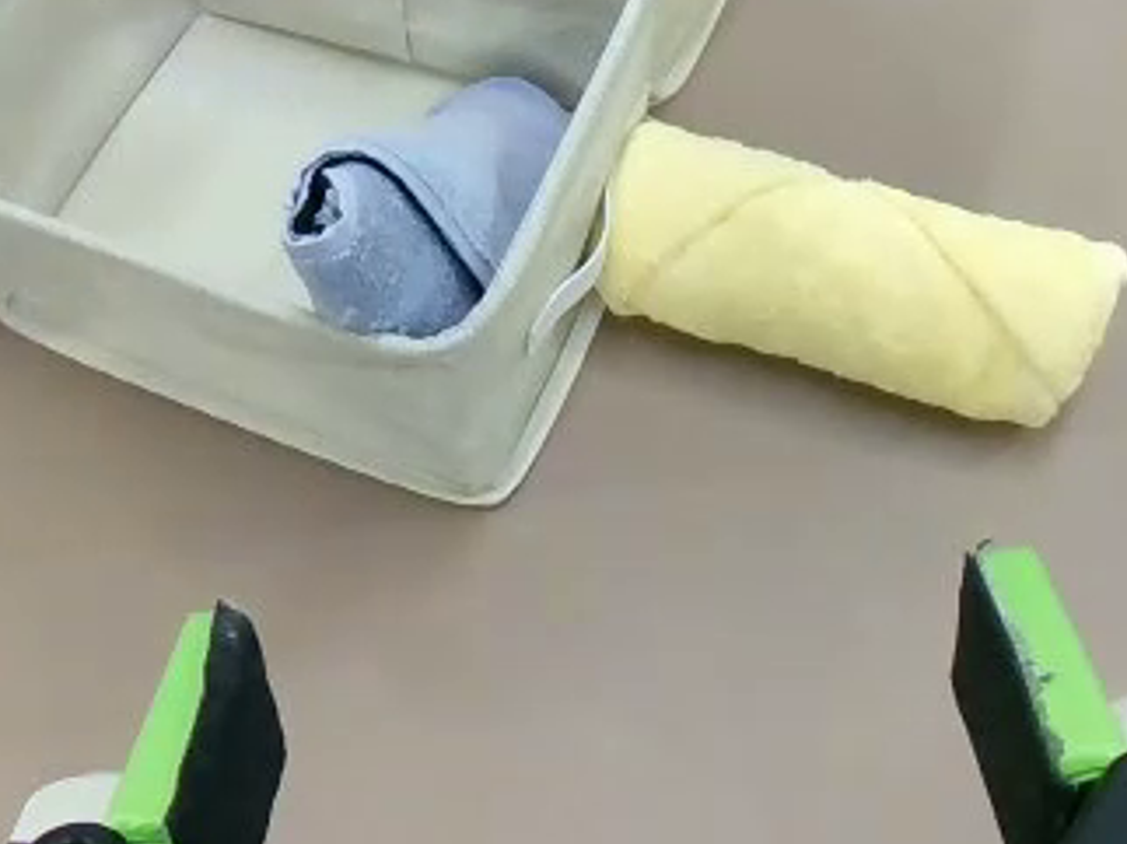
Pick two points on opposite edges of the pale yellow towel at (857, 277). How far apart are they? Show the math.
True size ≈ 7.8 cm
Endpoints: (833, 369), (882, 186)
Size in pixels = √((882 − 833)² + (369 − 186)²) = 189 px
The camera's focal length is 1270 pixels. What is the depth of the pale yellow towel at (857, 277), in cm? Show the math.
Distance from the camera = focal length × true size ÷ size in pixels = 1270 × 7.8 ÷ 189 = 52.4 cm
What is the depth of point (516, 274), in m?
0.428
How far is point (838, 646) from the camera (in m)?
0.480
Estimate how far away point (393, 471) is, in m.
0.518
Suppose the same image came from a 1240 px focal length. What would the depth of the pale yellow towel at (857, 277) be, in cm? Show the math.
Distance from the camera = focal length × true size ÷ size in pixels = 1240 × 7.8 ÷ 189 = 51.2 cm
